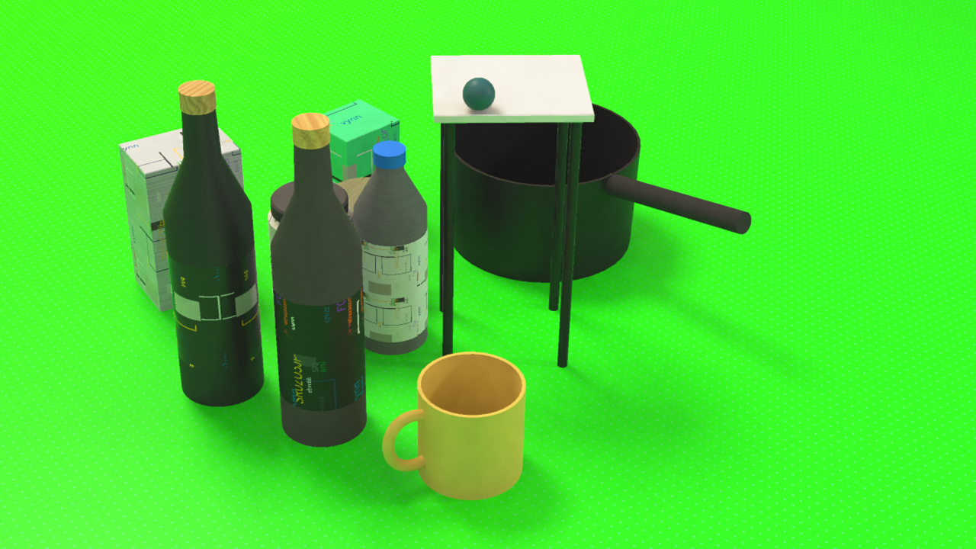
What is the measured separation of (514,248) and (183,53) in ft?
2.219

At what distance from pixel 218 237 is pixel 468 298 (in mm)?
331

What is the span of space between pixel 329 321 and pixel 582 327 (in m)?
0.324

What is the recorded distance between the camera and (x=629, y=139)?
1649 millimetres

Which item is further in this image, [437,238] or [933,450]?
[437,238]

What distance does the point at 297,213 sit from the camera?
4.146 feet

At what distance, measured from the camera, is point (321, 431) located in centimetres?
136.0

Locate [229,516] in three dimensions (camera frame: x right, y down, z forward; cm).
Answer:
(-21.4, 20.0, 129.2)

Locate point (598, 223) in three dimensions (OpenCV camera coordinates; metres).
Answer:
(0.112, -0.051, 1.576)

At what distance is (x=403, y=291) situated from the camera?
4.757 ft

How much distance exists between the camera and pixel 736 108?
6.352 ft

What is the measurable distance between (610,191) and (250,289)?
38.8cm

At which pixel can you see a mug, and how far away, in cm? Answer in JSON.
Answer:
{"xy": [466, 441], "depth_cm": 128.1}

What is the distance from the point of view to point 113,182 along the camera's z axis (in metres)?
1.751

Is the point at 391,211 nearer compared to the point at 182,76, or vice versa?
the point at 391,211

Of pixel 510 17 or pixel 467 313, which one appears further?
pixel 510 17

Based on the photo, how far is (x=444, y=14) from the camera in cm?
216.0

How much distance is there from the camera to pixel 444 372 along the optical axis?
4.403ft
